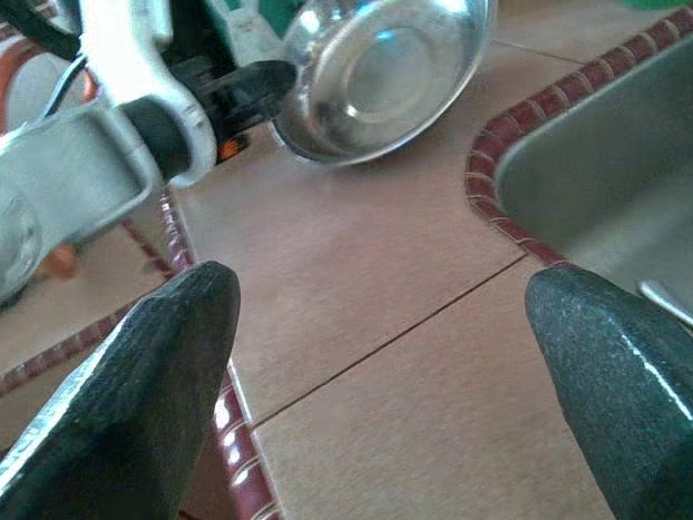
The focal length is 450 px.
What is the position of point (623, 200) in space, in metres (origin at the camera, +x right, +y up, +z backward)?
(0.221, 0.047, -0.354)

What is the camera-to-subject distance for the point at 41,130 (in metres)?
0.209

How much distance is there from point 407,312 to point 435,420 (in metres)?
0.051

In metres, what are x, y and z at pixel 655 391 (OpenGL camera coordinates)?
(0.042, -0.018, -0.060)

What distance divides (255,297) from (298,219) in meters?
0.059

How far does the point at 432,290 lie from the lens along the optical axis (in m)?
0.204

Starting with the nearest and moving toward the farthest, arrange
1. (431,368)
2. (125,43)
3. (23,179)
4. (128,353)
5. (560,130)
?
(128,353), (431,368), (23,179), (125,43), (560,130)

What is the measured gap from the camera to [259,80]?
0.834ft

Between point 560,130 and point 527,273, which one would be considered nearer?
point 527,273

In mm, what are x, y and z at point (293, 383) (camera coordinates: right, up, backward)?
(-23, -54, -196)

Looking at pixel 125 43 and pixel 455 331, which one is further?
pixel 125 43

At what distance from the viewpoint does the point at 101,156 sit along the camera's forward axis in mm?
222

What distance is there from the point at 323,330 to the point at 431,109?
0.509 feet

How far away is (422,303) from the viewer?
20.0 centimetres

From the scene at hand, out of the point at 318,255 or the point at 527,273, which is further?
the point at 318,255

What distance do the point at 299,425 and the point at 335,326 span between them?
0.155 ft

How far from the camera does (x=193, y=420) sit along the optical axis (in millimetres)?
73

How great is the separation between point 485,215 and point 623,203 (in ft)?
0.661

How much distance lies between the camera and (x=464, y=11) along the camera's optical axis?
27.9 centimetres

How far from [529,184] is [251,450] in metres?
0.232

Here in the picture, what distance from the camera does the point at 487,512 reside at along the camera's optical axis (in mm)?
140

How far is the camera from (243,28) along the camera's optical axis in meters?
0.412

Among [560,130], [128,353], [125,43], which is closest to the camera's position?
[128,353]
